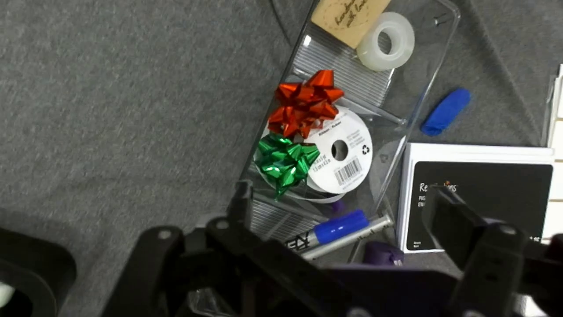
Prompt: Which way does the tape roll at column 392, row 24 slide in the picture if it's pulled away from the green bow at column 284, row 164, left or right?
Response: right

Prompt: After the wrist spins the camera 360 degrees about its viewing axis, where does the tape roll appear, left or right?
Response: right

